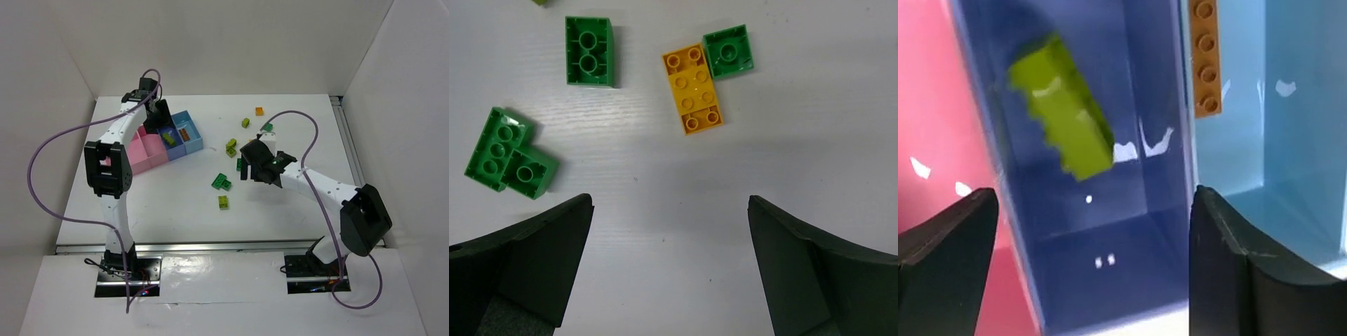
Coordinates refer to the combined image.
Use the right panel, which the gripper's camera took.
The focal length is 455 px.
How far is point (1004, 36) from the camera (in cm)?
21.5
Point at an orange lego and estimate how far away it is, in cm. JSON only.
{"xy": [1205, 53], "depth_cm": 22.1}
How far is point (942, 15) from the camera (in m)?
0.207
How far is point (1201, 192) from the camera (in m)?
0.135
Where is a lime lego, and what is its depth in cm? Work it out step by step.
Position in the image: (1061, 109)
Edge pixels: (1030, 53), (1104, 171)
Size in the image = sqrt((1104 - 1030)^2 + (171 - 53)^2) = 139 px
Physical size: about 6.3 cm
Distance from the camera = focal length * physical size / size in the image = 455 * 6.3 / 139 = 20.6 cm
